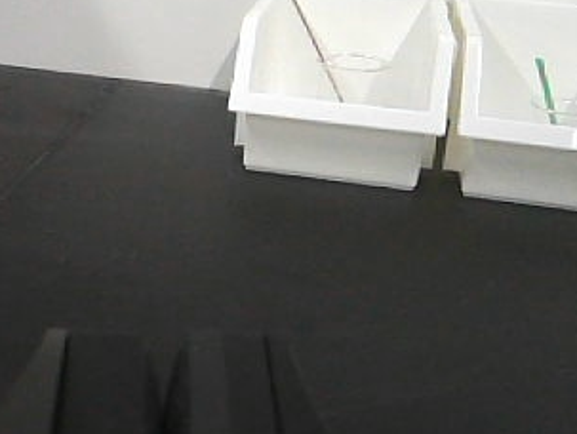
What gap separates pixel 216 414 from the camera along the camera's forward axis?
0.316ft

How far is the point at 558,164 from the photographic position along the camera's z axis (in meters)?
0.699

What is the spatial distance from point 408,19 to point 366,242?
12.18 inches

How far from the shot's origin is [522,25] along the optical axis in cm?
86.6

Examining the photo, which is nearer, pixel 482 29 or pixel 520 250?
pixel 520 250

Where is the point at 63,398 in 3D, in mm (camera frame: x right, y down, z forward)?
(-24, 19, 99)

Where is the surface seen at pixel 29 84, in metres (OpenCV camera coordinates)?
(-0.246, -0.126, 0.874)

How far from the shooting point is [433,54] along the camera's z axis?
0.709 m

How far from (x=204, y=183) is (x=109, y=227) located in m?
0.108

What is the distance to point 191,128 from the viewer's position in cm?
80.3

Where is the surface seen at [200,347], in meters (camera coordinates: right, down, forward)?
(-0.010, 0.015, 0.107)

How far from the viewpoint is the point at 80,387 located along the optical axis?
102 millimetres

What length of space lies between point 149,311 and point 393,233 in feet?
0.662

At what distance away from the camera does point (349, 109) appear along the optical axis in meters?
0.676

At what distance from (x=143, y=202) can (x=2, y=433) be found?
562 mm

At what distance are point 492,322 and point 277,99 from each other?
0.230 meters

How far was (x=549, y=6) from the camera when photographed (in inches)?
33.83

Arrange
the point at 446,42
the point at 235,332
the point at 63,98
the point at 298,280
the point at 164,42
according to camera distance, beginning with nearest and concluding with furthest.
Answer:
the point at 235,332
the point at 298,280
the point at 446,42
the point at 63,98
the point at 164,42

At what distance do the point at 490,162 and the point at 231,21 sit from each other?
12.29 inches

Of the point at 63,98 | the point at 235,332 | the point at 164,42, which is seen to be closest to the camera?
the point at 235,332

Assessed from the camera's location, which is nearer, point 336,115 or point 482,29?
point 336,115

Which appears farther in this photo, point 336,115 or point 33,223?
point 336,115

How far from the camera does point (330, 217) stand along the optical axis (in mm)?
658
